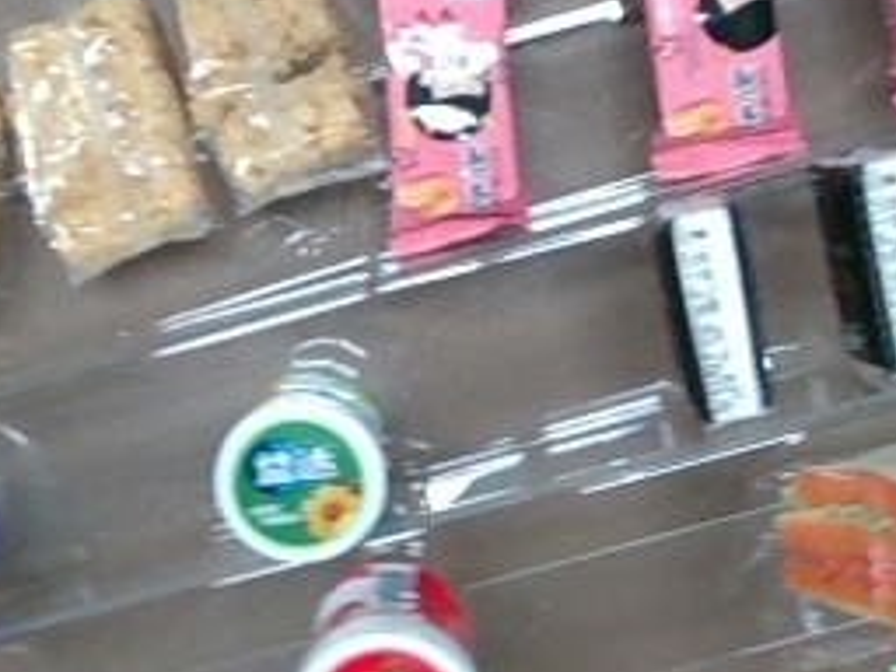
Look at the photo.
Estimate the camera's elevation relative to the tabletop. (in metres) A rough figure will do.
0.60
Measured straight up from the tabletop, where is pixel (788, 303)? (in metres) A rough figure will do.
0.03
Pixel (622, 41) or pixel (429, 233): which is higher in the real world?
pixel (429, 233)
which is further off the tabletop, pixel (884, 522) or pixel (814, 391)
pixel (884, 522)
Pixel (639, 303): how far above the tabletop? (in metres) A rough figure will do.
0.00
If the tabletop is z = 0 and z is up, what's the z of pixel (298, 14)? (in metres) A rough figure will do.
0.03
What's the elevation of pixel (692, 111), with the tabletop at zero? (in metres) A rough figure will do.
0.06
